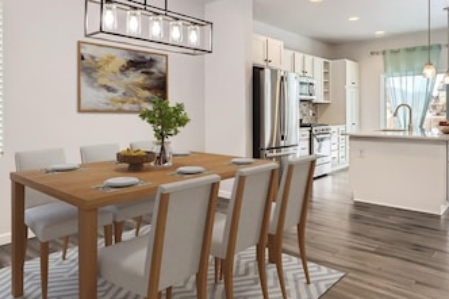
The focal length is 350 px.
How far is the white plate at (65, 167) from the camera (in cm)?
234.6
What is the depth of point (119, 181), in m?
1.868
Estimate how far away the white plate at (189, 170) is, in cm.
228.1
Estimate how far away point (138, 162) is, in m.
2.359
